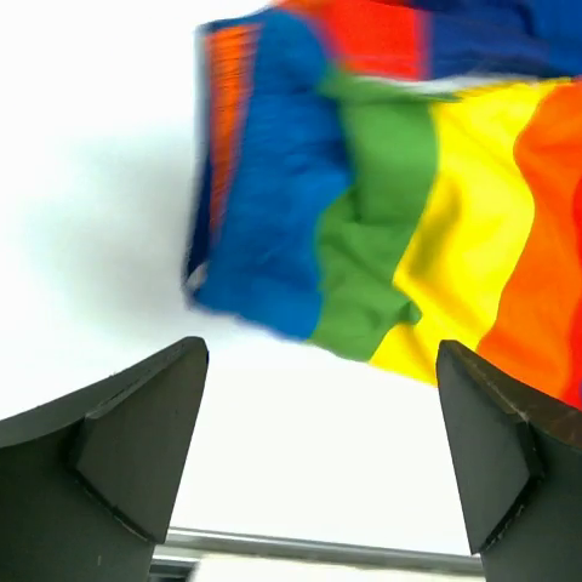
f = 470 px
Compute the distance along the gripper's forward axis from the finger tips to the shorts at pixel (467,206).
Roughly 10.9 cm.
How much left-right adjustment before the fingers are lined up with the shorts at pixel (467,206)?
7.1 cm to the right, approximately.
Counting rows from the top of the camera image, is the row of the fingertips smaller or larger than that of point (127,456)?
The row number is smaller for the fingertips.
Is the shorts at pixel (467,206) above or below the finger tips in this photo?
The shorts at pixel (467,206) appears above the finger tips in the photo.
